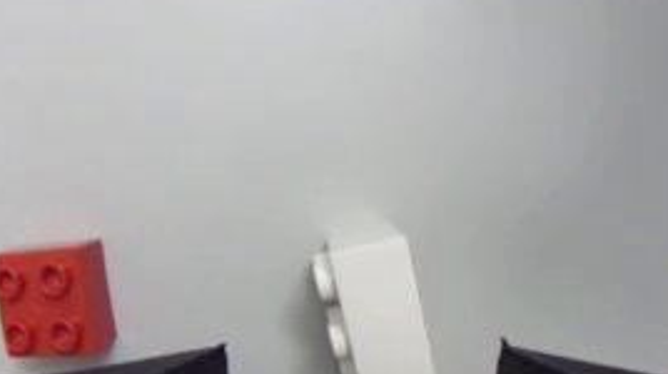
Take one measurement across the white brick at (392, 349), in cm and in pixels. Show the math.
Actual span ≈ 2.5 cm
Opposite edges: (337, 362), (428, 342)
Span in pixels = √((428 - 337)² + (362 - 342)²) = 93 px
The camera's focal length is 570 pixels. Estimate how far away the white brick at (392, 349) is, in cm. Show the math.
Distance = focal length × actual span / span in pixels = 570 × 2.5 / 93 = 15.3 cm
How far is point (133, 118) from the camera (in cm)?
15.8
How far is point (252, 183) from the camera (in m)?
0.162
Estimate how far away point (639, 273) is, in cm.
17.4
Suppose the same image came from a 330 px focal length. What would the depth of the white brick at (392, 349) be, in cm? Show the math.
Distance = focal length × actual span / span in pixels = 330 × 2.5 / 93 = 8.9 cm
